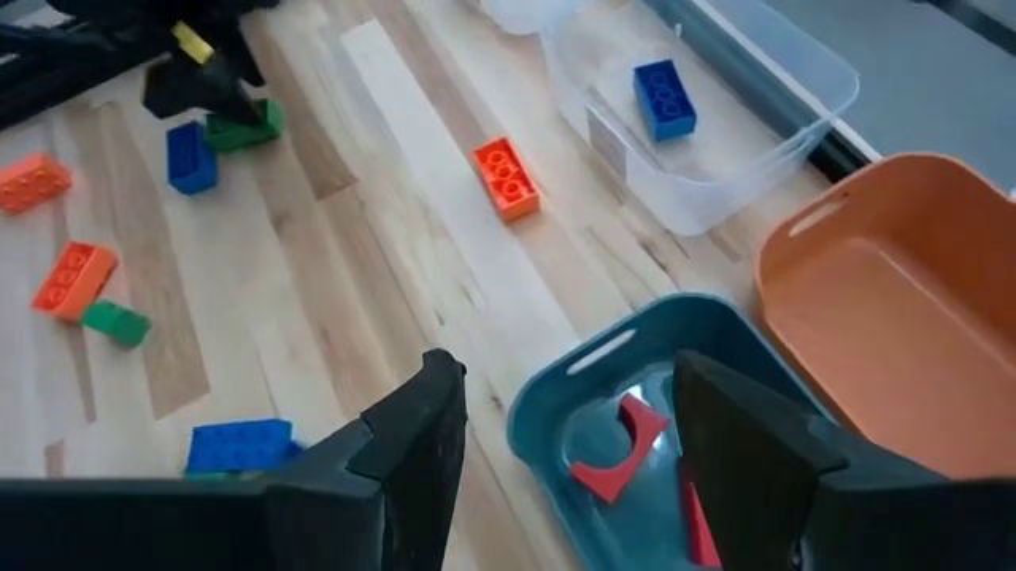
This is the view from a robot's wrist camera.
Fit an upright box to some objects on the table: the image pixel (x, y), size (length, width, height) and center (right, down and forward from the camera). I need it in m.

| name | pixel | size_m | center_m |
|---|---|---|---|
| orange toy brick | [513, 194] | [0.069, 0.034, 0.023] | [-0.001, -0.083, 0.418] |

